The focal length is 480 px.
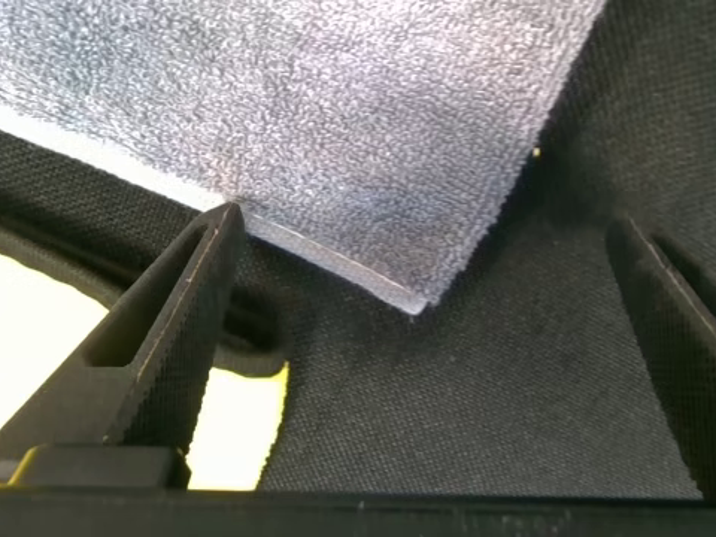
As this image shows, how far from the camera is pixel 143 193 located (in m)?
0.128

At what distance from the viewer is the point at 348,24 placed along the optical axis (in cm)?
11.0

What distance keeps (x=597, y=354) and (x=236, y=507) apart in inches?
4.46

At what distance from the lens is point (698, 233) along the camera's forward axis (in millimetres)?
120

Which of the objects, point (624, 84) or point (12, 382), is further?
point (12, 382)

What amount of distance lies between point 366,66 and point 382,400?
90mm

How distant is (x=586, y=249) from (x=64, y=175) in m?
0.138

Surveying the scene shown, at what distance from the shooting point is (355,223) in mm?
124

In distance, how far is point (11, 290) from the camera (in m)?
0.134

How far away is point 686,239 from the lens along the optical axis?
0.121 metres

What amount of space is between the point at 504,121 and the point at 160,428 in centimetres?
9.7

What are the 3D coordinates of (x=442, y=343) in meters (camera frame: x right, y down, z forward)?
(0.024, 0.021, 0.134)

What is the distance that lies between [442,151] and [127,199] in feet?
0.271

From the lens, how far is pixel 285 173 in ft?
0.400

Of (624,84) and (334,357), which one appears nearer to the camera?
(624,84)

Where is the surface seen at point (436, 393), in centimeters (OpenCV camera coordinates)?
(2.3, 3.6, 13.8)

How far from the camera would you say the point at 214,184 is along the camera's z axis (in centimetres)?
12.4

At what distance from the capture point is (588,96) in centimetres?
11.3

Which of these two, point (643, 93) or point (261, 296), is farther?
point (261, 296)

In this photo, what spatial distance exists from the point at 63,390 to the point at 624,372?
0.134m

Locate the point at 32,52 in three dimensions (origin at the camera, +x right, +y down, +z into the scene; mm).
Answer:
(-77, -51, 117)
